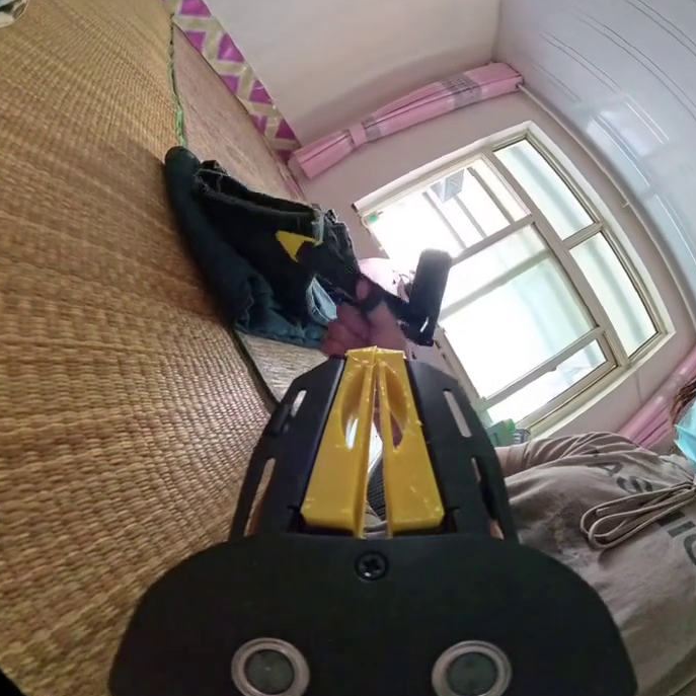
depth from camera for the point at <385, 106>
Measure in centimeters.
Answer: It's 203.2cm away.
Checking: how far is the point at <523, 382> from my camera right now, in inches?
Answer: 79.6in.
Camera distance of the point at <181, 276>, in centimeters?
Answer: It's about 28.2cm away.
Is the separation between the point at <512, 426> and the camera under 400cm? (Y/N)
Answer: Y
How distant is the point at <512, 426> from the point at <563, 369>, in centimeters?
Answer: 71.8cm or so.
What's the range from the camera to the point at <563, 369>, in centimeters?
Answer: Roughly 194.5cm from the viewpoint.
